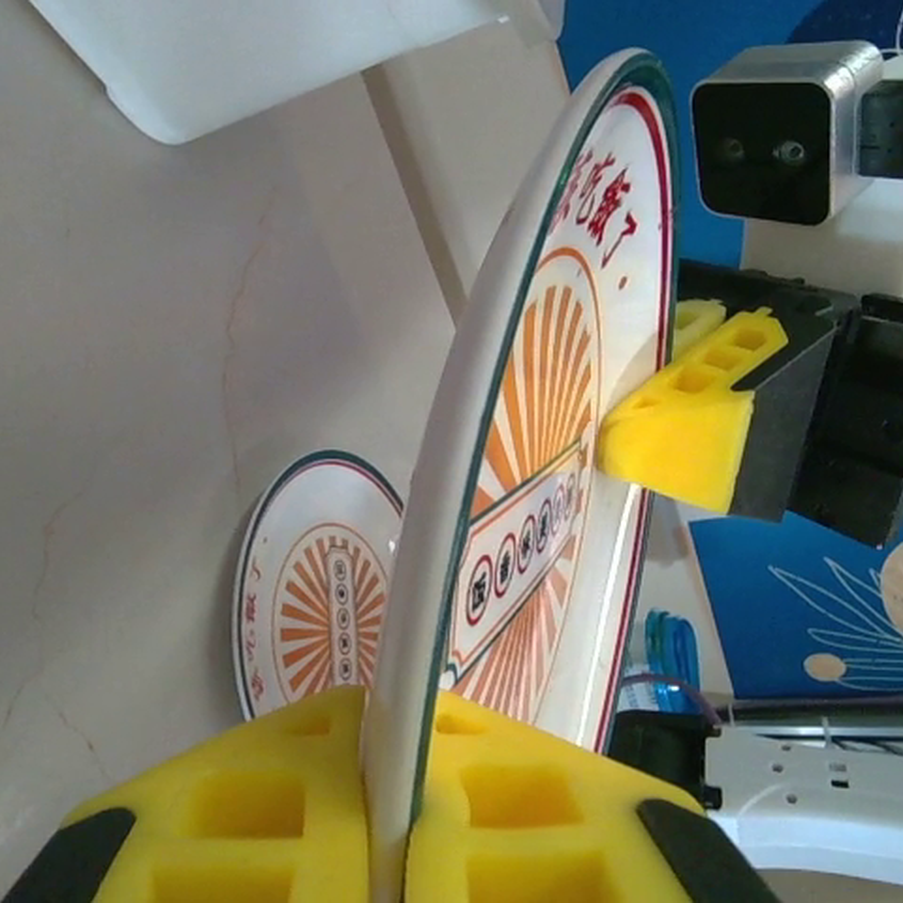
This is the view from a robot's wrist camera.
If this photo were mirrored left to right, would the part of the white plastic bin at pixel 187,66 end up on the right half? yes
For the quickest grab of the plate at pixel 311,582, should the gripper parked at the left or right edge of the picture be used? left
